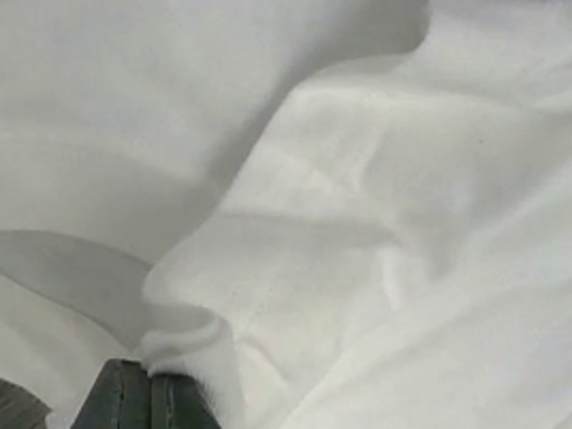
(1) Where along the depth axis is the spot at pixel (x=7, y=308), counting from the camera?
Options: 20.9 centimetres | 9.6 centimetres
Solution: 20.9 centimetres
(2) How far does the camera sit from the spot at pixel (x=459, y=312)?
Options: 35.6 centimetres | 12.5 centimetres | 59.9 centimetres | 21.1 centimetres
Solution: 21.1 centimetres
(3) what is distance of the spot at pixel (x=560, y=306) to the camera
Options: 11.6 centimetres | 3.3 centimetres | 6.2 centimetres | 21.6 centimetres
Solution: 21.6 centimetres
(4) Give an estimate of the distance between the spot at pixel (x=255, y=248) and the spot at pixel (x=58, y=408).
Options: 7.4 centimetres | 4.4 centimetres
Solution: 7.4 centimetres
